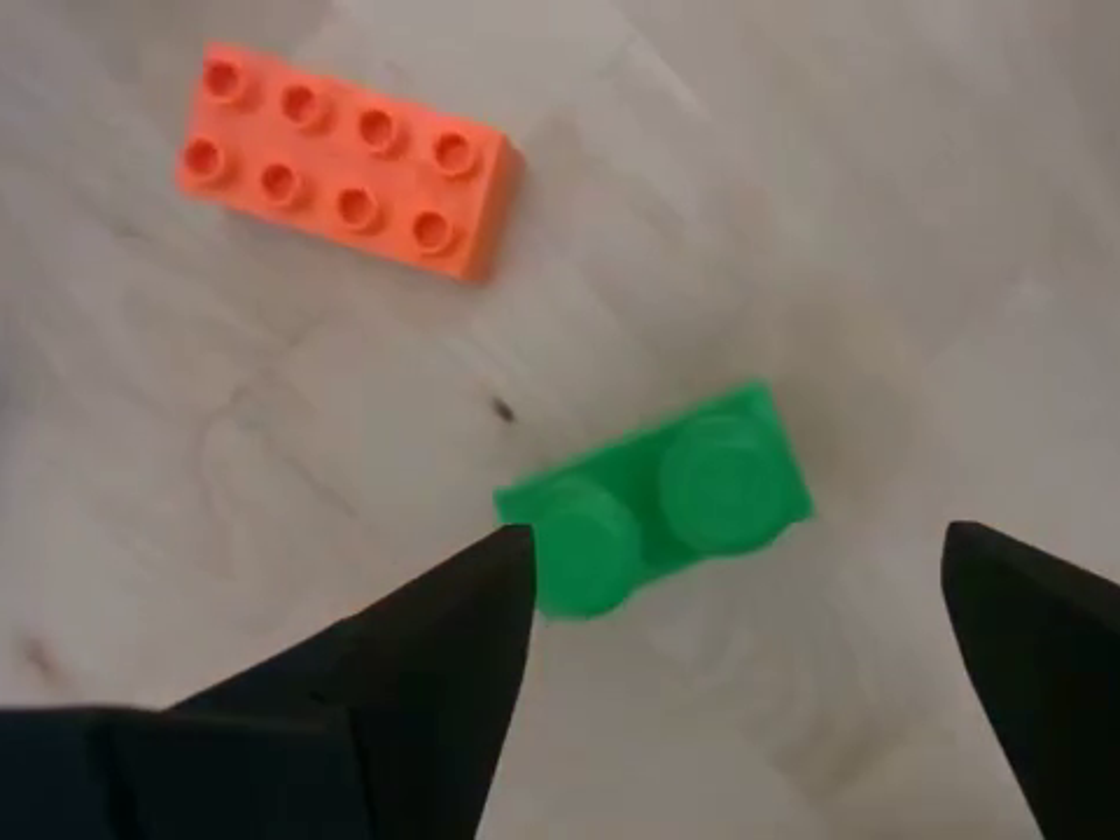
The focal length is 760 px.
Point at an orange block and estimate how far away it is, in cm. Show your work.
Pixel: (330, 159)
Opposite edges: (323, 235), (369, 91)
Apparent span = √((369 − 323)² + (235 − 91)²) = 151 px
True span ≈ 3.0 cm
Depth = focal length × true span / apparent span = 760 × 3.0 / 151 = 15.1 cm
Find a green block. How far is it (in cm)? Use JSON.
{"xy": [689, 493], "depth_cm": 14.2}
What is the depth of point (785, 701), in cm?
18.2
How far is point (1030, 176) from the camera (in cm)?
17.1
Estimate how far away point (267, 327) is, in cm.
17.6
